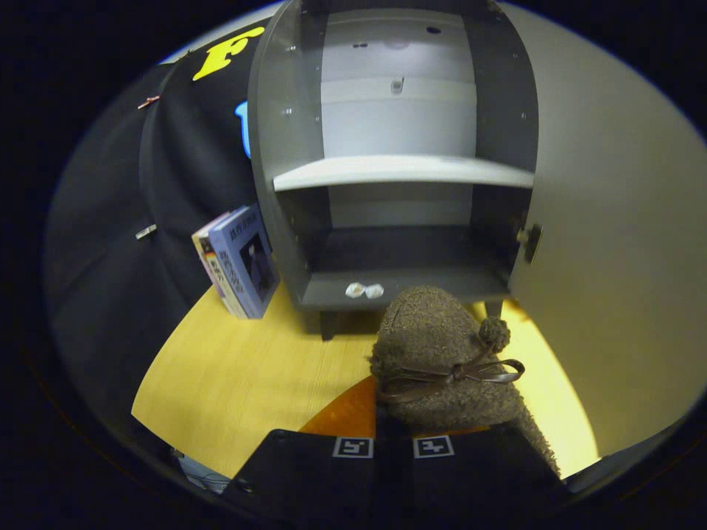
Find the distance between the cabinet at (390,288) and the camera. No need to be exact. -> About 35 cm
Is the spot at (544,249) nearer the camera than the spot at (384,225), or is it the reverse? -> The spot at (544,249)
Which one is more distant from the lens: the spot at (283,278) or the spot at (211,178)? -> The spot at (211,178)
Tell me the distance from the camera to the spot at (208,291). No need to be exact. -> About 61 cm
